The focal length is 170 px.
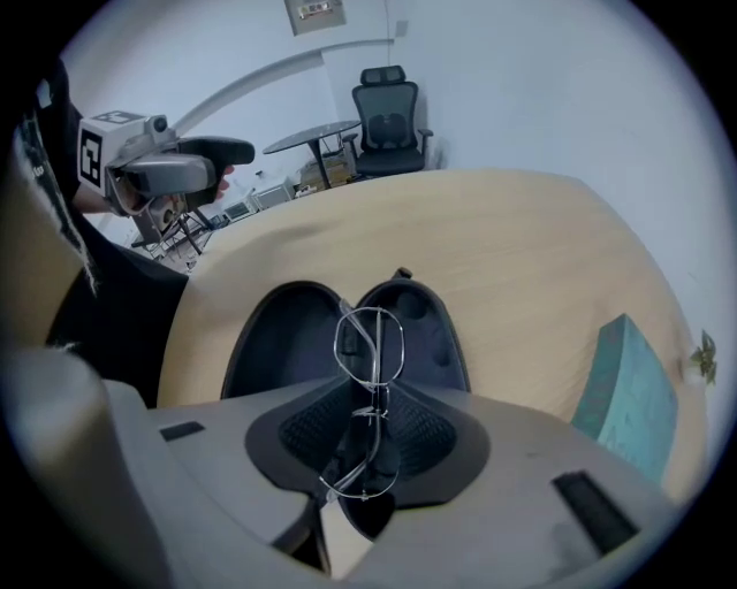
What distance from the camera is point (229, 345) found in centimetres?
15.4

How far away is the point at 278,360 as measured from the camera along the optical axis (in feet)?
0.42

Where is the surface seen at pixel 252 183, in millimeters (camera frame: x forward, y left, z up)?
(1800, 1516, 1393)

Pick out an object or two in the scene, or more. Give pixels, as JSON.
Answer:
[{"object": "open glasses case", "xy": [278, 335]}, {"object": "wire glasses", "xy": [369, 339]}]

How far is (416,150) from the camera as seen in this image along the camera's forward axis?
1.21 m

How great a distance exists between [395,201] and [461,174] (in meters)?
0.16

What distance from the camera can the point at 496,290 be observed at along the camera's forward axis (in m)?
0.14

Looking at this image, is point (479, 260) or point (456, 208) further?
point (456, 208)

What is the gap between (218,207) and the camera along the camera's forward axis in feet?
6.25

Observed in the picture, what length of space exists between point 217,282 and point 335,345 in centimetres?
22.5

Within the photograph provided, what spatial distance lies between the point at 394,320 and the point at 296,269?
0.13 meters

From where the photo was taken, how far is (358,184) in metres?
0.28

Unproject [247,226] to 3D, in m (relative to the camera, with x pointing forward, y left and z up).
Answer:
(0.281, 0.233, 0.123)

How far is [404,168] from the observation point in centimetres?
107.5

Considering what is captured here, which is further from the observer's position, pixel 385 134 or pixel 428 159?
pixel 428 159

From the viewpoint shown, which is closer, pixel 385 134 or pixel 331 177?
pixel 385 134

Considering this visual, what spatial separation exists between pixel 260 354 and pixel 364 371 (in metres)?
0.08

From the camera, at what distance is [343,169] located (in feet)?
5.33
